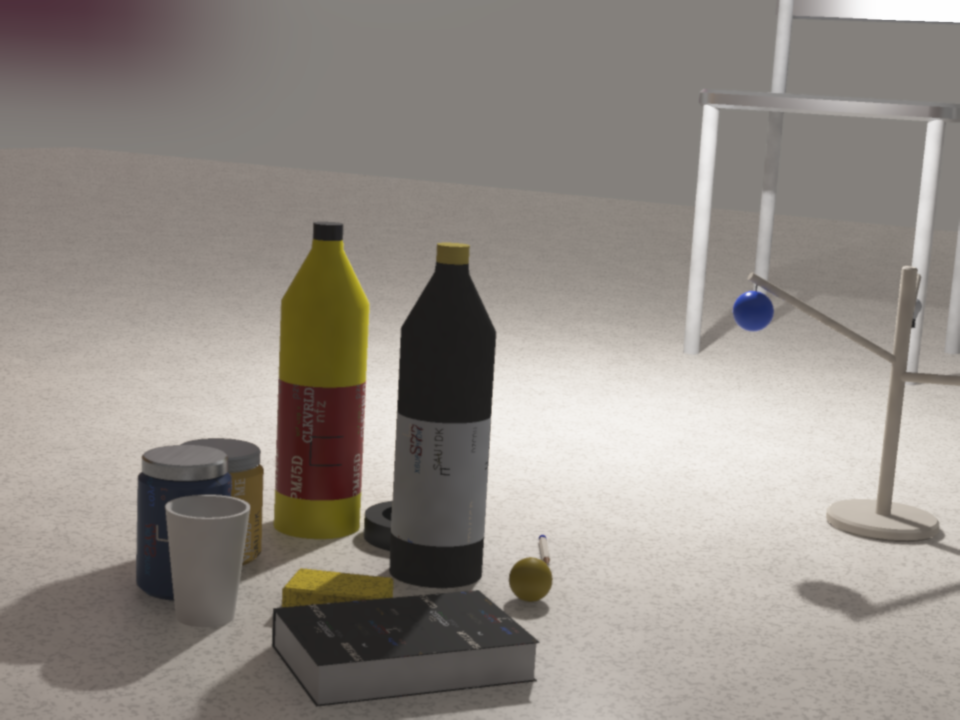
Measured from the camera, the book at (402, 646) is 1.15 metres away.
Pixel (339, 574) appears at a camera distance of 1.33 metres.
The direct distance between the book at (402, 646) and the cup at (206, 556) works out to 0.19 metres.
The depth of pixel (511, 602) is 1.36 metres.
